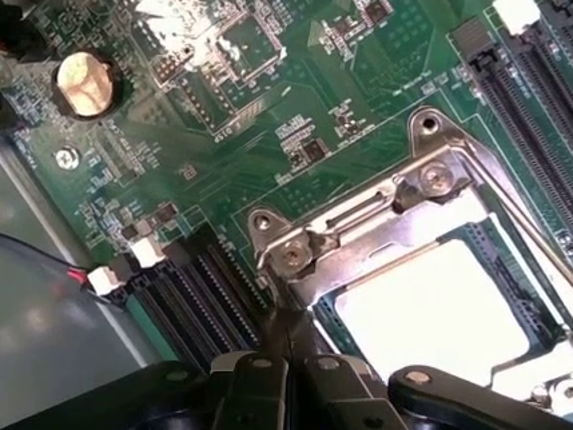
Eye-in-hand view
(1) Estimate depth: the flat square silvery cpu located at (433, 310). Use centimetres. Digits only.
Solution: 15.3
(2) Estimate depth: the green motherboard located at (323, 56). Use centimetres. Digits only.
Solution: 14.4
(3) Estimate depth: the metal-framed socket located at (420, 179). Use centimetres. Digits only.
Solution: 14.3
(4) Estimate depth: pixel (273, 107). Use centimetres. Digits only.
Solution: 15.2
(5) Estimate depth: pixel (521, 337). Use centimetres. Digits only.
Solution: 15.1
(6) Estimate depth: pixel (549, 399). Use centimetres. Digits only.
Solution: 15.7
